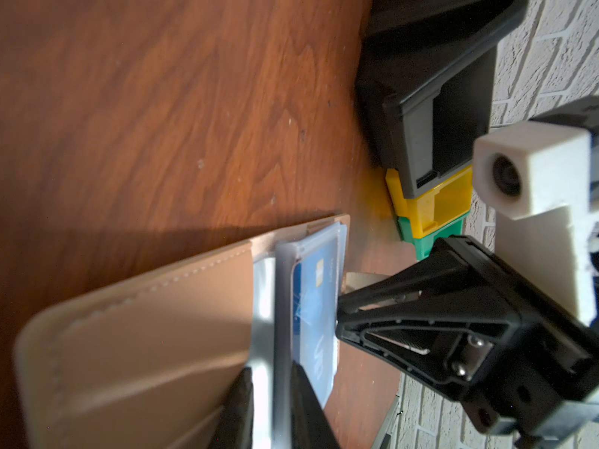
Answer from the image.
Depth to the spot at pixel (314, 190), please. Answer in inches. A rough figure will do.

About 5 inches

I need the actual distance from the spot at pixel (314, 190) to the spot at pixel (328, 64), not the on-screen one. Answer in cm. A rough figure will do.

About 6 centimeters

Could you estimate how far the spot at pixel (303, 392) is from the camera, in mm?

About 76 millimeters

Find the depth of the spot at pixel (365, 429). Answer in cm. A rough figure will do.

About 34 centimeters

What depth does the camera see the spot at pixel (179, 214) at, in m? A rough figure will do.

About 0.06 meters

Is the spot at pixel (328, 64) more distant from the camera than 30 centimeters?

No

